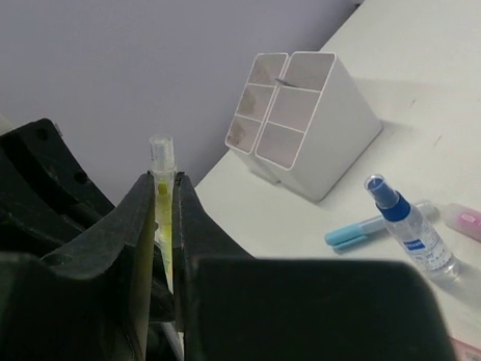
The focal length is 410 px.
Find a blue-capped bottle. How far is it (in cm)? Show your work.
Location: (407, 225)
Opposite edges: (397, 240), (424, 217)
Apparent span = sqrt((424 - 397)^2 + (240 - 217)^2) = 35 px
Physical span ≈ 2.9 cm
Distance from the camera = focal length * physical span / apparent span = 410 * 2.9 / 35 = 34.0 cm
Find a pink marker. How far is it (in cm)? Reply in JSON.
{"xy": [473, 224], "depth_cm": 37.0}
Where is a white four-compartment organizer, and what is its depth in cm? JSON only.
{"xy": [329, 115], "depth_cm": 51.6}
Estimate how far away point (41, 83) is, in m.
0.712
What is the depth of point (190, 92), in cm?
81.6
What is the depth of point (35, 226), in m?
0.187
